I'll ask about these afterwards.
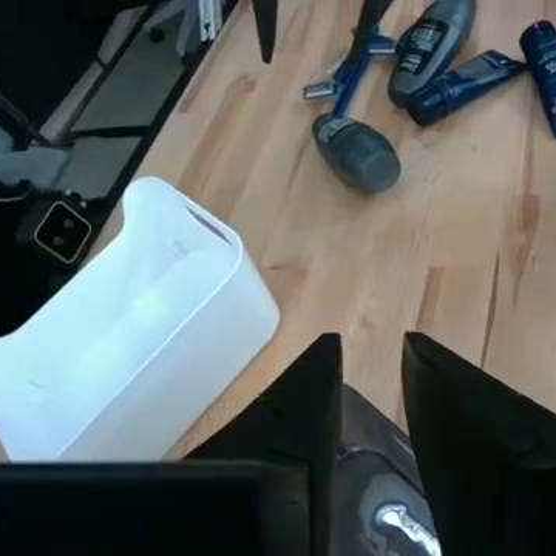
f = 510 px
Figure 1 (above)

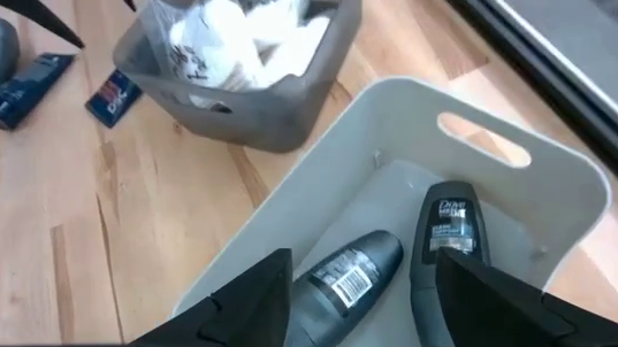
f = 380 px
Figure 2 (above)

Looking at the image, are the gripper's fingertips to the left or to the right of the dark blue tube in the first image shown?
left
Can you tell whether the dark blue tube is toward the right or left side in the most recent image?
left
